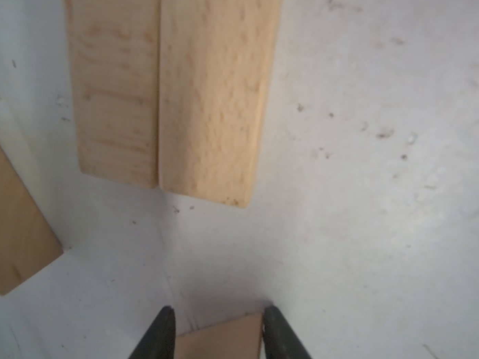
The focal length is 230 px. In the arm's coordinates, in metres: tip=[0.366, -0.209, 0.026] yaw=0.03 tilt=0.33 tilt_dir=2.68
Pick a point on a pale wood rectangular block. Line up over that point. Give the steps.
Pale wood rectangular block: pixel (112, 16)
Spot straight below the gripper: (225, 309)
Gap right in the picture ≈ -0.024 m
Gap up in the picture ≈ 0.099 m
Picture right, in the arm's axes = (cos(yaw), sin(yaw)) = (cos(0.03), sin(0.03)) = (1.000, 0.030)
Picture up, in the arm's axes = (-sin(yaw), cos(yaw)) = (-0.030, 1.000)
Move = gap right × picture right + gap up × picture up = -0.024 × (1.000, 0.030) + 0.099 × (-0.030, 1.000) = (-0.027, 0.098) m
New position = tip + move = (0.366, -0.209) + (-0.027, 0.098) = (0.339, -0.111) m
Distance to move = √((-0.027)² + 0.098²) = 0.102 m
Lined up to begin with (within 0.02 m)? 0.102 ≥ 0.02, so no
